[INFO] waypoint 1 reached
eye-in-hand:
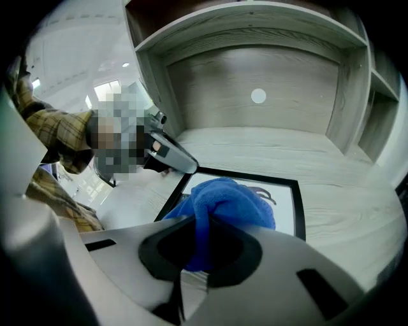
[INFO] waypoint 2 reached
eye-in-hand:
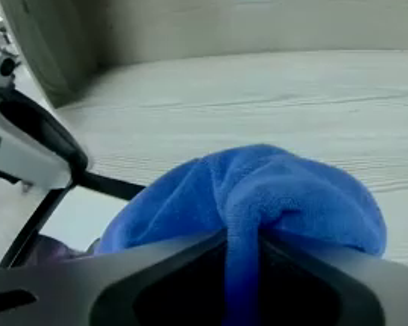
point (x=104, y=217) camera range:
17.2 centimeters
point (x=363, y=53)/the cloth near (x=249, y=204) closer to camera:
the cloth near (x=249, y=204)
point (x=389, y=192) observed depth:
13.3 centimeters
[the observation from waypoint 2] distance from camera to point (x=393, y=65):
22.0 centimeters
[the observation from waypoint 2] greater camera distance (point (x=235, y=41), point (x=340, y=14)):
point (x=235, y=41)
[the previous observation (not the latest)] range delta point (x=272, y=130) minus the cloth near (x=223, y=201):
18.4 centimeters
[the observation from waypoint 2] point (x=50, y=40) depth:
30.4 centimeters
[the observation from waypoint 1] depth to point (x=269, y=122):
29.6 centimeters
